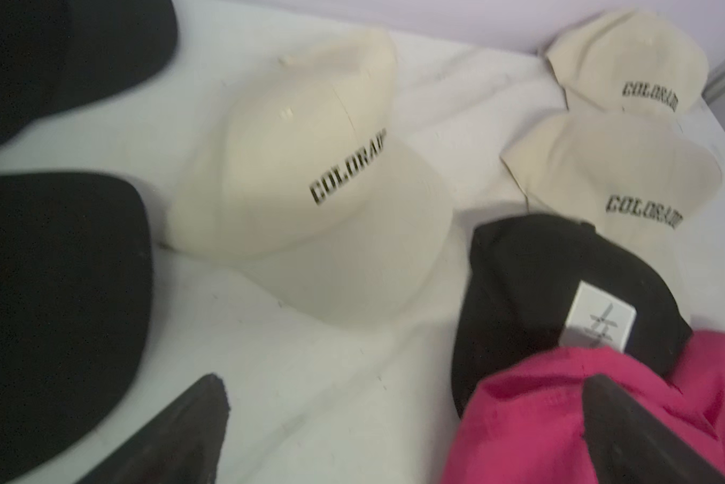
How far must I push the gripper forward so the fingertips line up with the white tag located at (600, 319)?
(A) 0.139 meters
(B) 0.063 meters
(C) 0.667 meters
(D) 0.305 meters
A
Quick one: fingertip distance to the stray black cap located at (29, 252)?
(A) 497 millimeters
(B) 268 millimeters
B
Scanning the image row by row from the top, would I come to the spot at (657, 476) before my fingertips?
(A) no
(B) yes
A
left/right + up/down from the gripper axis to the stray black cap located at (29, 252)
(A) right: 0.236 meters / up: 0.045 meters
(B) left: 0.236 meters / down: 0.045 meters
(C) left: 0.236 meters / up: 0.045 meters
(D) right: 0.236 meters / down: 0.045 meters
B
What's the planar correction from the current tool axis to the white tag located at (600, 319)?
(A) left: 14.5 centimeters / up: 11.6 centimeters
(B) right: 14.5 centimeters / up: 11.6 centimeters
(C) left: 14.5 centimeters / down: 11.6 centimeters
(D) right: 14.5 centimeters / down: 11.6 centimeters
D
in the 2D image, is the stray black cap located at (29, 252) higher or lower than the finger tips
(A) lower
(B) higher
B
